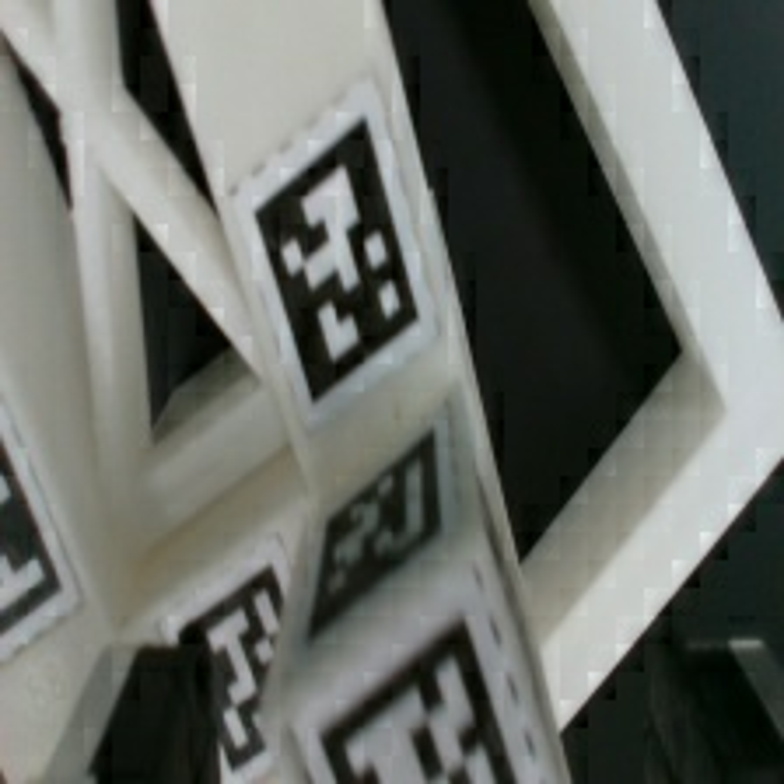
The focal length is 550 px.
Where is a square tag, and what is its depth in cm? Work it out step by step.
Pixel: (327, 232)
Endpoints: (257, 277), (412, 233)
Size in pixels = √((412 − 257)² + (277 − 233)²) = 161 px
Actual size ≈ 2.5 cm
Depth = focal length × actual size ÷ size in pixels = 550 × 2.5 ÷ 161 = 8.5 cm
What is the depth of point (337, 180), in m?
0.09
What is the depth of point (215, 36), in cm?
8.1
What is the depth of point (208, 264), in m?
0.10
